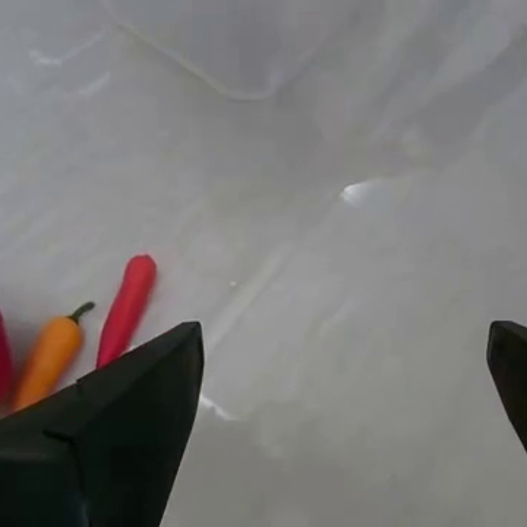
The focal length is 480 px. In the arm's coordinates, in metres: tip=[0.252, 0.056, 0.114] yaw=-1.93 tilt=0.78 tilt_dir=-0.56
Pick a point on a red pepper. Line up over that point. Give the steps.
Red pepper: pixel (126, 312)
Where the gripper would land: (275, 412)
Gap right in the image ≈ -0.070 m
Gap up in the image ≈ 0.040 m
Image right, in the arm's axes = (cos(yaw), sin(yaw)) = (cos(-1.93), sin(-1.93)) = (-0.352, -0.936)
Image up, in the arm's axes = (-sin(yaw), cos(yaw)) = (0.936, -0.352)
Move = gap right × image right + gap up × image up = -0.070 × (-0.352, -0.936) + 0.040 × (0.936, -0.352) = (0.062, 0.051) m
Goal = tip + move = (0.252, 0.056) + (0.062, 0.051) = (0.314, 0.107) m
Length of the move = √(0.062² + 0.051²) = 0.080 m
Lined up already (within 0.02 m)? 0.080 ≥ 0.02, so no
